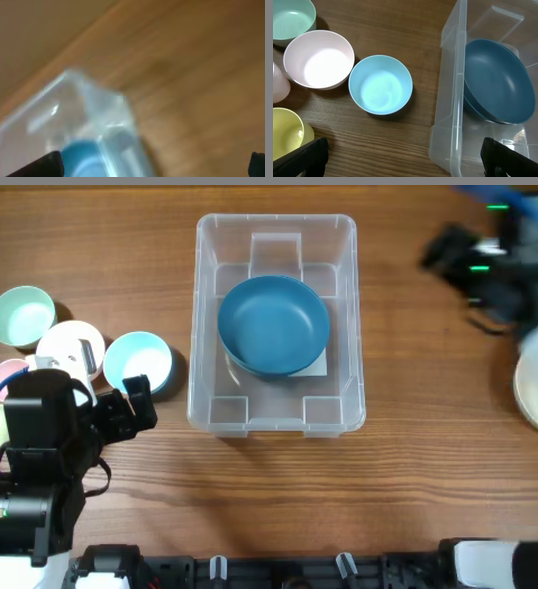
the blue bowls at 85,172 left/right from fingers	0.159 meters to the left
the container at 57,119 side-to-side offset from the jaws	0.202 meters to the left
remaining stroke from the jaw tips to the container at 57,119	0.254 meters
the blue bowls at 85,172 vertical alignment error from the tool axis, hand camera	0.262 meters down
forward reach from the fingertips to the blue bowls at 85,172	0.233 meters
